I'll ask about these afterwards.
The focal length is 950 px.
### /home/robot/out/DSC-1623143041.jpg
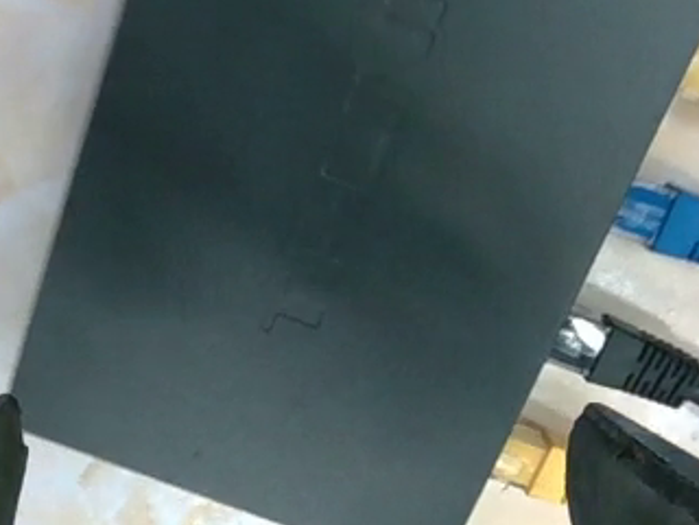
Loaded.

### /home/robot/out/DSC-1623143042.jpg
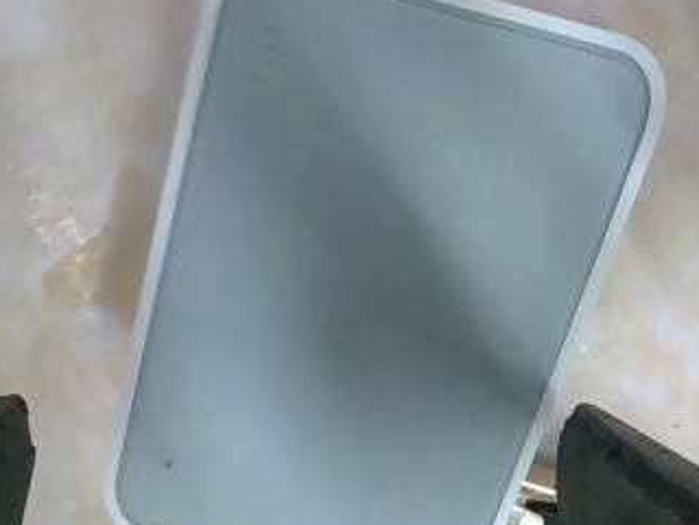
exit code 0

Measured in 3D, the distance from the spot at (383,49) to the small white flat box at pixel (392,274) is 3 cm.
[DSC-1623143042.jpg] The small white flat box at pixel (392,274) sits 15 cm from the camera.
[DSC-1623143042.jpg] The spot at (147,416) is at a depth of 16 cm.
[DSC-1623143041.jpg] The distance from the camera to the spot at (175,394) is 19 cm.
